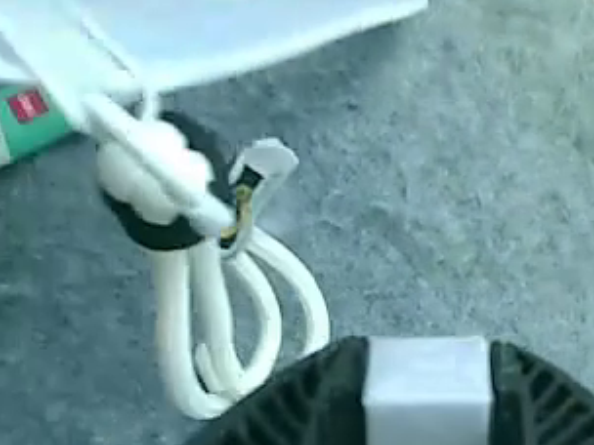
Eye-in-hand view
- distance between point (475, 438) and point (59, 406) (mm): 192
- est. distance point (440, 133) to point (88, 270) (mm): 119
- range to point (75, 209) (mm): 287
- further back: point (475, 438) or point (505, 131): point (505, 131)
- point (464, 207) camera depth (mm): 290
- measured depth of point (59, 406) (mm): 281
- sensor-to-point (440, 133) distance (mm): 292
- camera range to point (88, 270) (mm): 285
